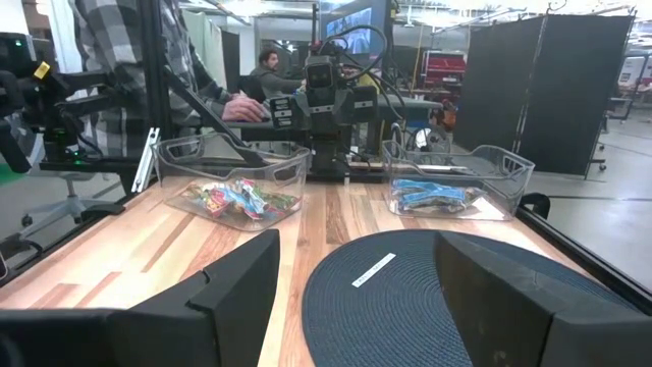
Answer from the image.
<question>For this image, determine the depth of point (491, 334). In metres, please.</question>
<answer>About 0.08 meters.</answer>
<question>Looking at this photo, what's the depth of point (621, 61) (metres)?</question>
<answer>About 3.43 meters.</answer>
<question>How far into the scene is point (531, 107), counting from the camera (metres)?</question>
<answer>About 3.65 meters.</answer>
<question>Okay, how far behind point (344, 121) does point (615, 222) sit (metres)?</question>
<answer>About 2.19 meters.</answer>
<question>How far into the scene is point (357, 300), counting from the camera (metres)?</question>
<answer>About 0.38 meters.</answer>
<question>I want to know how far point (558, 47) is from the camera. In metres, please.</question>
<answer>About 3.46 meters.</answer>
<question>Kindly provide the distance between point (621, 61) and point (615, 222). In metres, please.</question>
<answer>About 1.85 meters.</answer>
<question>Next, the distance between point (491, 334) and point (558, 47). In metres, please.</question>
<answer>About 4.41 meters.</answer>
